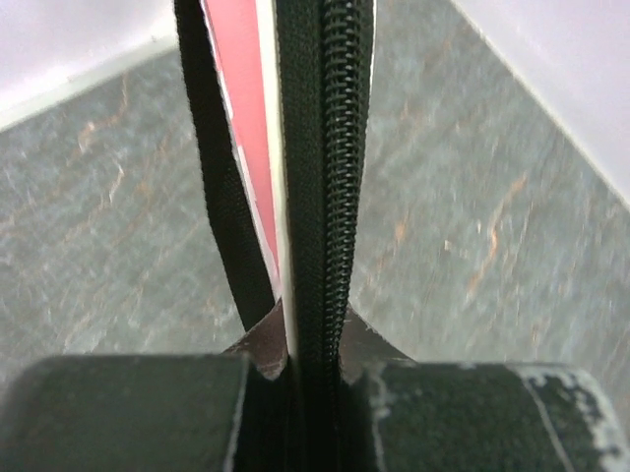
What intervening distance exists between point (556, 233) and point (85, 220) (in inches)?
20.79

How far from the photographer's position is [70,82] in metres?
0.428

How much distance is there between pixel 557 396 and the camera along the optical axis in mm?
34

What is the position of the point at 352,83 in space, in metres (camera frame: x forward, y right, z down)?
(0.064, 0.005, -0.026)

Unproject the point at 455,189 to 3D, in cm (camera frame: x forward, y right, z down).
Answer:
(45.5, 15.9, -5.7)

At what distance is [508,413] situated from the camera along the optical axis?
0.109ft

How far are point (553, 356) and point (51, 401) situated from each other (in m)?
0.493

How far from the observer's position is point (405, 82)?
483mm

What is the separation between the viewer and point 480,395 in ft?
0.112

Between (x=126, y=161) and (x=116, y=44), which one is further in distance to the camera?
(x=116, y=44)

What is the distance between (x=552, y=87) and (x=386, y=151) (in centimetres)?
25.1

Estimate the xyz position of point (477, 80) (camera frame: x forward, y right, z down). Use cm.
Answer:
(49.8, 20.4, -20.5)

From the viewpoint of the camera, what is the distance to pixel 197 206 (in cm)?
41.2

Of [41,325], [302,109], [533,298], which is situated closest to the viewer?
[302,109]

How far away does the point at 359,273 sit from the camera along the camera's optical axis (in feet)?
1.369

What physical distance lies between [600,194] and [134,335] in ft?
1.852

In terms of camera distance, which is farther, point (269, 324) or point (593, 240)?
point (593, 240)

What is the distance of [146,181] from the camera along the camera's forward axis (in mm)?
412

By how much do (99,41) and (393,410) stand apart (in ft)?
1.727

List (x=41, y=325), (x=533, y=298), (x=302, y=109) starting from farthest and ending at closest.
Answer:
1. (x=533, y=298)
2. (x=41, y=325)
3. (x=302, y=109)

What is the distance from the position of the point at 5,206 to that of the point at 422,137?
1.503 feet

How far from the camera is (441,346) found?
410mm

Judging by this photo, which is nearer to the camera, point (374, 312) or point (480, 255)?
point (374, 312)
